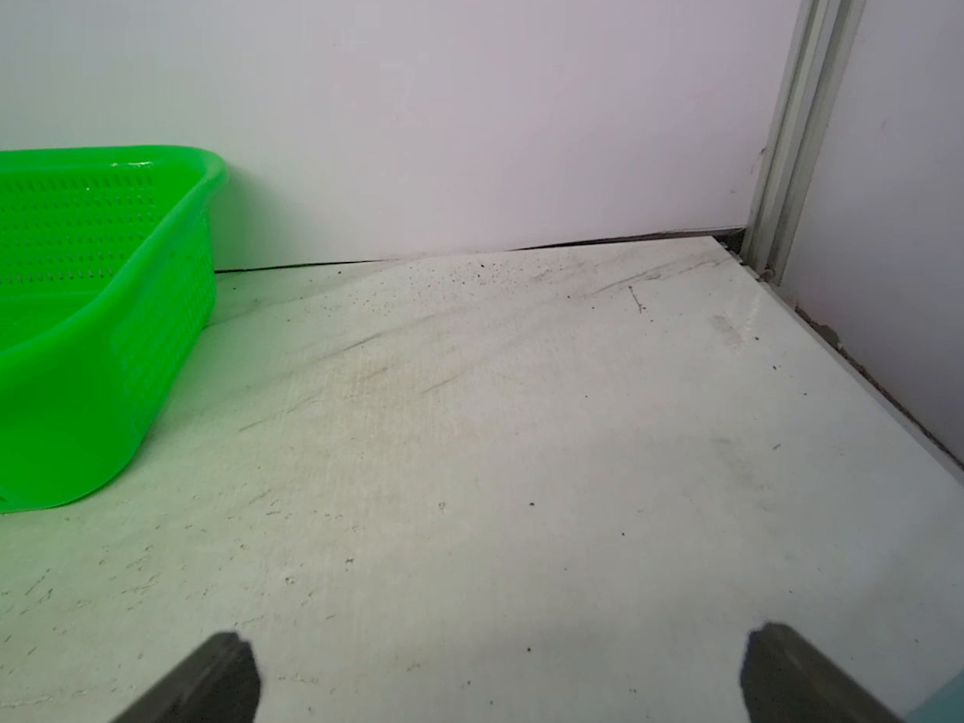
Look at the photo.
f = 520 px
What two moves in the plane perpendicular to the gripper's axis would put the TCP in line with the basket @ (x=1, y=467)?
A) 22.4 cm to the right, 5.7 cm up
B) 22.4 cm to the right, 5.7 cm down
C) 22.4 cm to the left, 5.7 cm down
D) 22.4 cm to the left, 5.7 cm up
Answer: C
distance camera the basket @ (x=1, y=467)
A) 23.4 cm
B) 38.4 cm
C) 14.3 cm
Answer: A
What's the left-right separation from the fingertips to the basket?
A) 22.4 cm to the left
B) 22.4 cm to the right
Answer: A
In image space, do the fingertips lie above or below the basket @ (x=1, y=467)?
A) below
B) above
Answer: A
